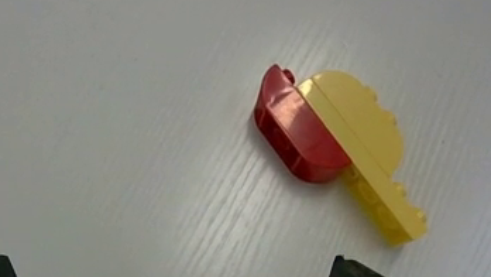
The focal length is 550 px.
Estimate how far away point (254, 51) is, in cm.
31.3
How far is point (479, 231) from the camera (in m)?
0.292
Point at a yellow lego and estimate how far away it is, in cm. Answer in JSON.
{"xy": [363, 127], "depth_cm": 27.2}
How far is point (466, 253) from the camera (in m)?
0.290
